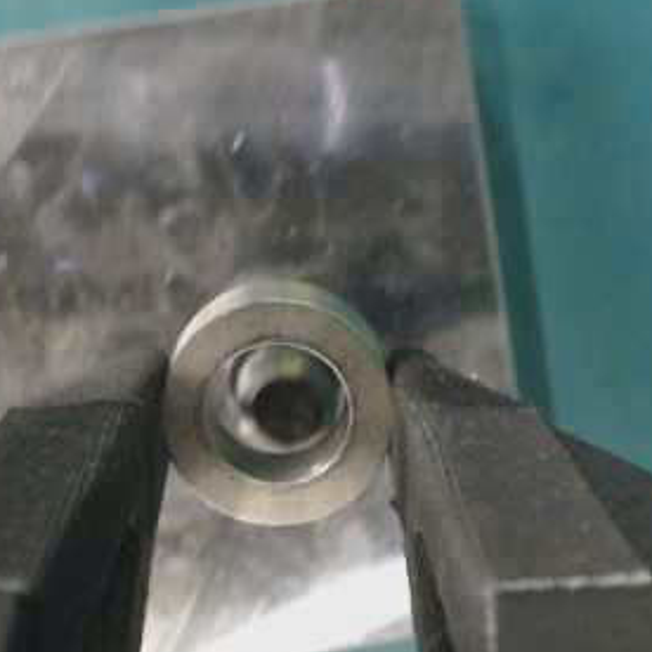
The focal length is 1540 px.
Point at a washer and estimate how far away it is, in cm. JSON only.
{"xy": [265, 483], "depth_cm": 16.6}
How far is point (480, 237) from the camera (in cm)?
23.0
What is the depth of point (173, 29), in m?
0.225
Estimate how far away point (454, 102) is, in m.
0.227
